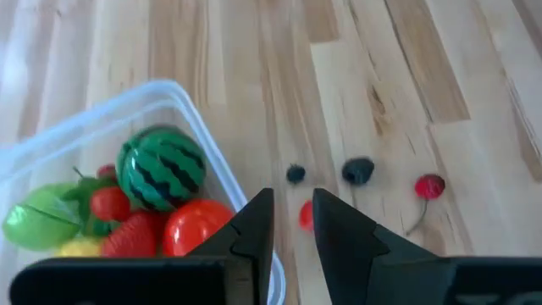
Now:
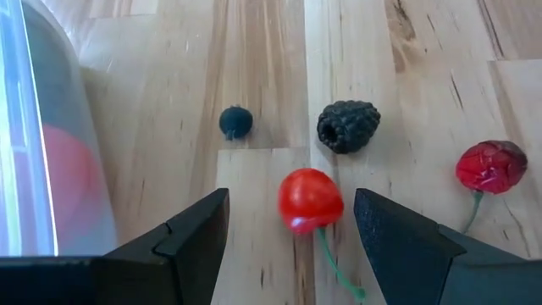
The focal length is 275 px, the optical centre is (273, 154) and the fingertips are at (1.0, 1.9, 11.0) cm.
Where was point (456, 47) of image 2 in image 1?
[407, 117]
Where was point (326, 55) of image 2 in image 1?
[337, 127]
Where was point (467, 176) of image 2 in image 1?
[419, 193]
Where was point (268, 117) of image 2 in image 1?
[311, 167]
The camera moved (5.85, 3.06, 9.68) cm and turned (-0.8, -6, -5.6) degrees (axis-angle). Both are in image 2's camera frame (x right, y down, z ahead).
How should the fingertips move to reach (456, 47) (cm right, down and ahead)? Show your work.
In image 1: (407, 117)
Lens distortion: small
With the camera's turn undone = (407, 117) rotated by (0.8, 6, 5.6) degrees = (448, 126)
Disparity in y = 126 - 47 = 79 px
Pixels from centre = 126 - 154 = -28 px
Depth = (focal length × move down - pixels from centre × move ahead) / disparity = (275 × 3.06 - (-28) × 9.68) / 79 = (841.5 - (-271.04)) / 79 = 1112.54 / 79 = 14.1 cm
Right of the camera ≈ 9.5 cm
Down from the camera ≈ -5.6 cm
From the fingertips = (right, down, depth) - fingertips = (9.5, -5.6, 14.1) - (1.0, 1.9, 11.0) = (8.5, -7.5, 3.1) cm
Would the fingertips close on that exact spot? no
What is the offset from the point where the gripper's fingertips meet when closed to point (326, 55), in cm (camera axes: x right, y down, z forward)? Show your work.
In image 1: (337, 127)
Lens distortion: small
With the camera's turn undone = (337, 127) rotated by (0.8, 6, 5.6) degrees = (371, 130)
Disparity in y = 130 - 55 = 75 px
Pixels from centre = 130 - 154 = -24 px
Depth = (focal length × move down - pixels from centre × move ahead) / disparity = (275 × 3.06 - (-24) × 9.68) / 75 = (841.5 - (-232.32)) / 75 = 1073.82 / 75 = 14.3 cm
Right of the camera = (x - centre x) × depth / focal length = (326 - 273) × 14.3 / 275 = 2.8 cm
Down from the camera = (y - centre y) × depth / focal length = (55 - 154) × 14.3 / 275 = -5.1 cm
From the fingertips = (right, down, depth) - fingertips = (2.8, -5.1, 14.3) - (1.0, 1.9, 11.0) = (1.8, -7.0, 3.3) cm
Would the fingertips close on that exact spot? no
